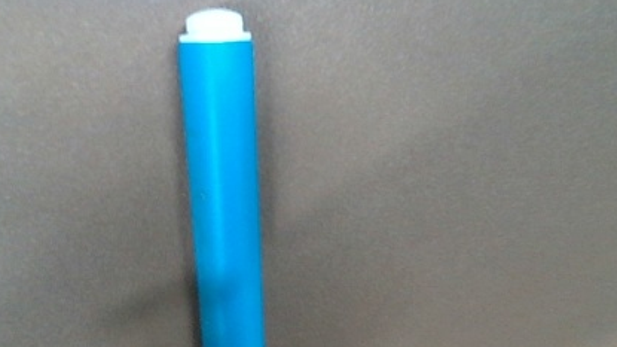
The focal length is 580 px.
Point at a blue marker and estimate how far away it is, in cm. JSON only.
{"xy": [223, 264], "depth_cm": 12.9}
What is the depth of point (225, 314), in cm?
13.4
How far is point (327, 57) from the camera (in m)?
0.131
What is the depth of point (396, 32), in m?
0.131
